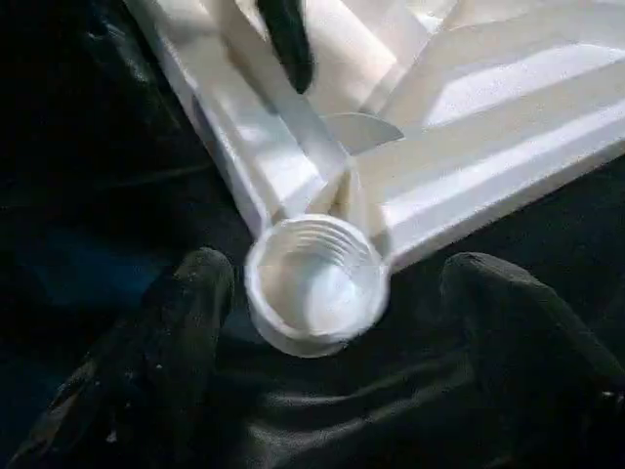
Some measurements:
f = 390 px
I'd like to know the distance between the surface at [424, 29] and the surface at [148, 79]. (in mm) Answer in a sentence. The real-world distance between the surface at [424, 29] and the surface at [148, 79] is approximately 218 mm.
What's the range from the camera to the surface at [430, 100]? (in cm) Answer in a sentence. The z-distance from the camera to the surface at [430, 100] is 26.8 cm.
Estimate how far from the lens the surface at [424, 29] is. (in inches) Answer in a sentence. In camera coordinates, the surface at [424, 29] has a depth of 12.3 in.
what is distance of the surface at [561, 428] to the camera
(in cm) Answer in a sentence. From the lens, the surface at [561, 428] is about 6.3 cm away.
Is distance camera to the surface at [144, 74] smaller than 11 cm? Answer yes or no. No.
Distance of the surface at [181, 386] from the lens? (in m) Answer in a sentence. The surface at [181, 386] lies at roughly 0.071 m from the camera.
